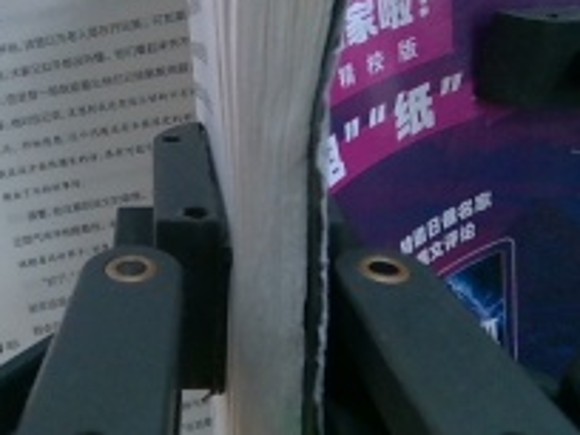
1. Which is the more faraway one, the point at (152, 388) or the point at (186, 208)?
the point at (186, 208)
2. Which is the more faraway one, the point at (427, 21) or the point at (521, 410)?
the point at (427, 21)
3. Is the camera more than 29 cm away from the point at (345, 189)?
no
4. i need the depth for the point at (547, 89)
~16.3 cm
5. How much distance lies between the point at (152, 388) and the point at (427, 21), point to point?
~12.7 cm
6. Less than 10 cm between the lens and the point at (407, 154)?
no
